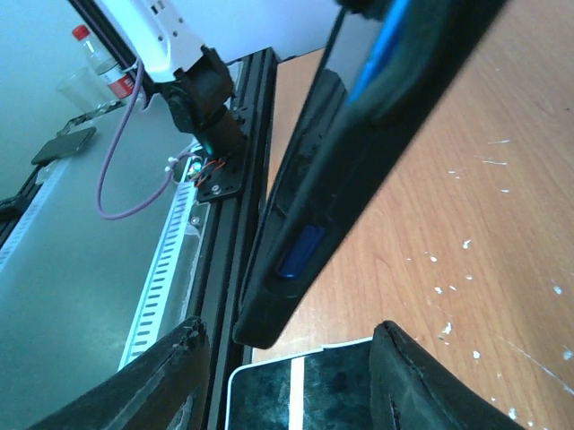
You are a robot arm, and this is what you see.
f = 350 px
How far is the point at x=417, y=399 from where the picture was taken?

2.5 inches

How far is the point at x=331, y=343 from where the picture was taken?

11.9 inches

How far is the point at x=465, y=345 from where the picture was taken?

10.4 inches

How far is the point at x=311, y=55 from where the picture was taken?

25.0 inches

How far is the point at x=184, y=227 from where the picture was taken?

18.4 inches

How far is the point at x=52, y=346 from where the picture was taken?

16.8 inches

